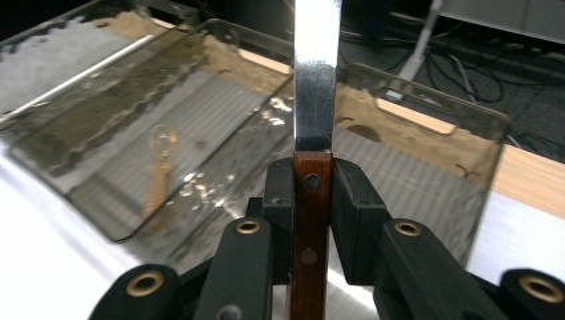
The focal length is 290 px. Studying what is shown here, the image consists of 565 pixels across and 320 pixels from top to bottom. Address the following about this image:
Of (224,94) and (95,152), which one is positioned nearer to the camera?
(95,152)

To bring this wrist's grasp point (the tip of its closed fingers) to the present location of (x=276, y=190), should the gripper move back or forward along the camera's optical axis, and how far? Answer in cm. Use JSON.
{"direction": "back", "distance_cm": 3.5}

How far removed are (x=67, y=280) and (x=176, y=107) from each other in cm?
22.0

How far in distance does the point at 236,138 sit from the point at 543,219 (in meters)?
0.29

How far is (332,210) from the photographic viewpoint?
89 mm

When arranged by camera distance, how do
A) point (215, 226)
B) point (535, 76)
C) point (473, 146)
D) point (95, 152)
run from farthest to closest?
point (535, 76) → point (95, 152) → point (473, 146) → point (215, 226)

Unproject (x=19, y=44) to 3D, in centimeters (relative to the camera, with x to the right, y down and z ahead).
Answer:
(-32.5, -14.3, 35.6)

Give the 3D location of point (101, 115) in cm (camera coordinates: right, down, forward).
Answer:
(-20.3, -5.0, 32.4)

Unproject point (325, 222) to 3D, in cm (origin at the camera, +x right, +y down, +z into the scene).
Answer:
(1.3, 1.9, 8.9)

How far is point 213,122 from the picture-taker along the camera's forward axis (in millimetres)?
356

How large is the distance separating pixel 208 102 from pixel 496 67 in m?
1.68

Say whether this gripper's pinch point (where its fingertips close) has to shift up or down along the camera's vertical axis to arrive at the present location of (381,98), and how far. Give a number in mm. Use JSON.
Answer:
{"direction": "up", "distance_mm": 73}

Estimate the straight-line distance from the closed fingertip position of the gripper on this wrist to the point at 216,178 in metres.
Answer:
0.15

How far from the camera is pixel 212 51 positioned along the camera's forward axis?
39.5 centimetres

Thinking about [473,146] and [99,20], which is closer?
[473,146]

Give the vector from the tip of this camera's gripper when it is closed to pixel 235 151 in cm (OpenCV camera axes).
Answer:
(-5.0, -1.4, 14.3)

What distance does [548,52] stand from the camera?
147.6 centimetres

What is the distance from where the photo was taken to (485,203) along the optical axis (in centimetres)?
19.5

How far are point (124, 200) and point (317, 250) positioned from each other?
26.6 centimetres

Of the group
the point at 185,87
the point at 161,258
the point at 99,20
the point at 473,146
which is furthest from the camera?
the point at 99,20

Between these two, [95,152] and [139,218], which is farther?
[95,152]

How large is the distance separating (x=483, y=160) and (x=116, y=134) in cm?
38.5

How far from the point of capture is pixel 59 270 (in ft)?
0.83

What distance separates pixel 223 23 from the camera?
14.12 inches

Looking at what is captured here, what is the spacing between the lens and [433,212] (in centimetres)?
27.1

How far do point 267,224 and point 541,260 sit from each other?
0.29m

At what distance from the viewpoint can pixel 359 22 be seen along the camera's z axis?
149.7 cm
